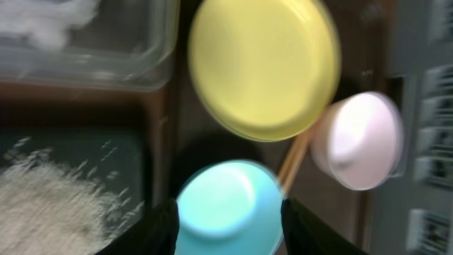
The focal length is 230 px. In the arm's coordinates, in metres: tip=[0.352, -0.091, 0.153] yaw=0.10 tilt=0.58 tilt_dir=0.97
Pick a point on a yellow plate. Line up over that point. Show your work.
Yellow plate: at (265, 55)
Where the gripper would land: (168, 157)
Offset right in the picture ≈ 0.110 m
Offset up in the picture ≈ 0.117 m
Picture right, in the arm's axes = (cos(yaw), sin(yaw)) = (cos(0.10), sin(0.10)) = (0.995, 0.100)
Picture up, in the arm's axes = (-sin(yaw), cos(yaw)) = (-0.100, 0.995)
Move = offset right × picture right + offset up × picture up = 0.110 × (0.995, 0.100) + 0.117 × (-0.100, 0.995) = (0.098, 0.127) m
Goal = tip + move = (0.352, -0.091) + (0.098, 0.127) = (0.450, 0.036) m
Length of the move = √(0.098² + 0.127²) = 0.160 m
Lined up before moving (within 0.02 m)? 0.160 ≥ 0.02, so no
